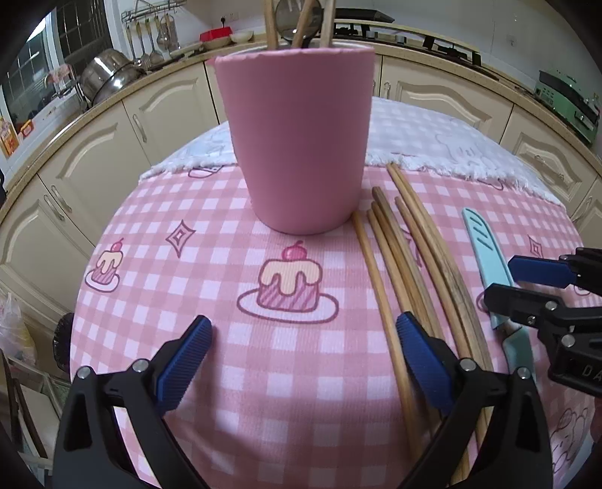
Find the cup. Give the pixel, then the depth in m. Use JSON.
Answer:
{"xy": [297, 131], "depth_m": 0.091}

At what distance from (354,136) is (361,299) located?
85 mm

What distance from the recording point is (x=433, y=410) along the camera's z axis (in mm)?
81

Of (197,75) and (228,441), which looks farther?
(197,75)

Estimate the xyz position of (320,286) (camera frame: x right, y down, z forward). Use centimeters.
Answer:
(0.9, 2.0, 12.9)

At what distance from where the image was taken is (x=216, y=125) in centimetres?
102.8

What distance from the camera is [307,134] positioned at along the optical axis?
9.2cm

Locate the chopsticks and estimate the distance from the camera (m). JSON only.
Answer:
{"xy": [406, 263], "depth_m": 0.131}

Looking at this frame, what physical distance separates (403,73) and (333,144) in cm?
65.4

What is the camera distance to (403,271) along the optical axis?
128 millimetres

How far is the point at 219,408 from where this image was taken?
0.09m

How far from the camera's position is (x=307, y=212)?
0.437ft

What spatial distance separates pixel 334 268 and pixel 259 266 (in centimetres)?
4.5

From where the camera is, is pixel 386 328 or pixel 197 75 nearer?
pixel 386 328

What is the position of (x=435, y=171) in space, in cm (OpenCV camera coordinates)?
(12.5, -7.6, 18.4)

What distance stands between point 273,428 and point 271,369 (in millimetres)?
31

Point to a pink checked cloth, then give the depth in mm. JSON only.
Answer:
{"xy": [180, 286], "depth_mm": 132}

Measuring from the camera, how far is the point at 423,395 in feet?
0.29

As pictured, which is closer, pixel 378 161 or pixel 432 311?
pixel 432 311

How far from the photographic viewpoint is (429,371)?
75 mm
